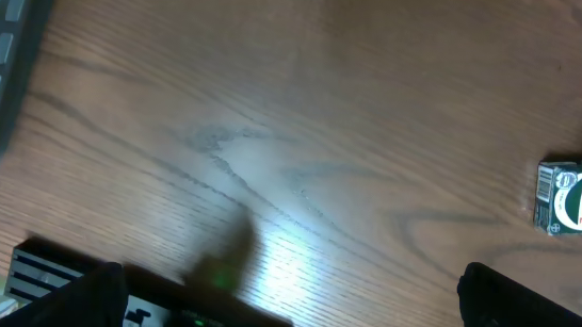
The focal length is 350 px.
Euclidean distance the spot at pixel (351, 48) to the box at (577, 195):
23.7 centimeters
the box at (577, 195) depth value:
30.3 centimeters
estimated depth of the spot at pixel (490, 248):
34.4 centimeters
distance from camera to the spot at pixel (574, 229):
30.9 centimeters
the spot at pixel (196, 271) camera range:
36.3 centimeters
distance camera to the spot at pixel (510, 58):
30.3 centimeters
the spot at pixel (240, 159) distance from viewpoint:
33.4 centimeters
